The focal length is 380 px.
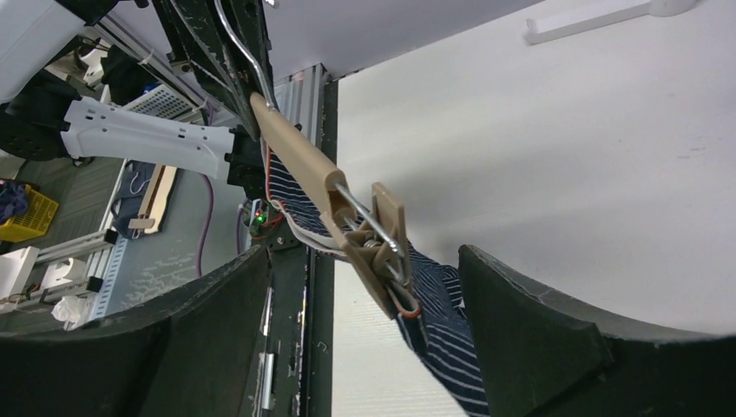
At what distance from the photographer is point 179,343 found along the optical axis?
7.8cm

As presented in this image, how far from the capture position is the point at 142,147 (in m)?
0.482

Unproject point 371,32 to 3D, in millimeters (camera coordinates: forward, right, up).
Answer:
(725, 10, 343)

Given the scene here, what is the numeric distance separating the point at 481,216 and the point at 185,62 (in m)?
0.372

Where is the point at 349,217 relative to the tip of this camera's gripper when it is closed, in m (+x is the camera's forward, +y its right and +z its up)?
(0.009, -0.005, 0.013)

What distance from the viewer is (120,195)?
0.878 meters

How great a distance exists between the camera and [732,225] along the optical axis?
37.0cm

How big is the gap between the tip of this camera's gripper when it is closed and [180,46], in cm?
22.7

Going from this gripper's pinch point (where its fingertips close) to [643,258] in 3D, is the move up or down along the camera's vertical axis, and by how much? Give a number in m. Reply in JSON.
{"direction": "down", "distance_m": 0.034}

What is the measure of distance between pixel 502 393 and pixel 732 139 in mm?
484

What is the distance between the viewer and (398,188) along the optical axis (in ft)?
1.847

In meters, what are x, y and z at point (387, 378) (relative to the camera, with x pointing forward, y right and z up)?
(0.448, 0.026, -0.202)

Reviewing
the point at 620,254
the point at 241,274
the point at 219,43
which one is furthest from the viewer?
the point at 620,254

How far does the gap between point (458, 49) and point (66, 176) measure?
342.3cm

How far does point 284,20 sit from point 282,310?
20.66 inches

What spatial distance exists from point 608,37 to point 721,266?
0.336 metres

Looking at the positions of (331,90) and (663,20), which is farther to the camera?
(331,90)

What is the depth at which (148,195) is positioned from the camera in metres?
0.803

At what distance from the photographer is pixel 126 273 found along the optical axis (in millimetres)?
755

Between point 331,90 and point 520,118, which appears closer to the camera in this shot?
point 520,118

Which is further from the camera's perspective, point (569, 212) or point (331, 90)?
point (331, 90)

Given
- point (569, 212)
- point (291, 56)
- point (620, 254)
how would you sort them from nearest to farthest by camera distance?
point (620, 254) < point (569, 212) < point (291, 56)

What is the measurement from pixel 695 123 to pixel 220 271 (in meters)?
0.536

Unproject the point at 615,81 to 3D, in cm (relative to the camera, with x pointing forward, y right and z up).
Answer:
(48.8, 32.8, 16.9)

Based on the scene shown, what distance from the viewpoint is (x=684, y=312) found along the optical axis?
357 mm

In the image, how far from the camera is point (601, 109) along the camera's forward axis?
48.0cm

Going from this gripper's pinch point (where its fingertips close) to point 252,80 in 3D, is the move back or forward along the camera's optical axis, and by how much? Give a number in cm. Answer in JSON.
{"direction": "forward", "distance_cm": 10.8}
